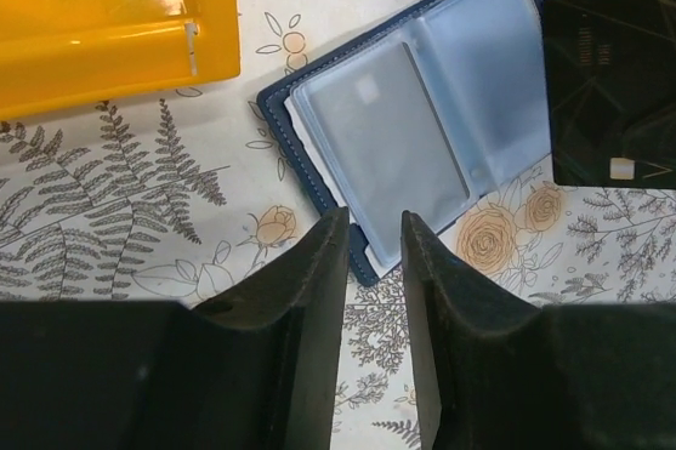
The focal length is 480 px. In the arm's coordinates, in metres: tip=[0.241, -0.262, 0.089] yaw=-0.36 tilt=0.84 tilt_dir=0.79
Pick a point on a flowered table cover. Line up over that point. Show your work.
Flowered table cover: at (152, 195)
Where the gripper would land: (313, 187)
Gap right in the picture ≈ -0.064 m
Gap up in the picture ≈ -0.001 m
Picture right, in the arm's axes = (cos(yaw), sin(yaw)) = (cos(-0.36), sin(-0.36)) = (0.936, -0.352)
Picture up, in the arm's axes = (-sin(yaw), cos(yaw)) = (0.352, 0.936)
Move = gap right × picture right + gap up × picture up = -0.064 × (0.936, -0.352) + (-0.001) × (0.352, 0.936) = (-0.060, 0.022) m
Goal = tip + move = (0.241, -0.262) + (-0.060, 0.022) = (0.181, -0.240) m
Length of the move = √((-0.060)² + 0.022²) = 0.064 m
Lined up before the move (within 0.02 m)? 0.064 ≥ 0.02, so no
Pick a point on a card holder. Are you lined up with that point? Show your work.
Card holder: at (421, 115)
Where the gripper would land: (313, 187)
Gap right in the picture ≈ 0.050 m
Gap up in the picture ≈ 0.032 m
Picture right, in the arm's axes = (cos(yaw), sin(yaw)) = (cos(-0.36), sin(-0.36)) = (0.936, -0.352)
Picture up, in the arm's axes = (-sin(yaw), cos(yaw)) = (0.352, 0.936)
Move = gap right × picture right + gap up × picture up = 0.050 × (0.936, -0.352) + 0.032 × (0.352, 0.936) = (0.058, 0.012) m
Goal = tip + move = (0.241, -0.262) + (0.058, 0.012) = (0.299, -0.250) m
Length of the move = √(0.058² + 0.012²) = 0.059 m
Lined up (within 0.02 m)? 0.059 ≥ 0.02, so no
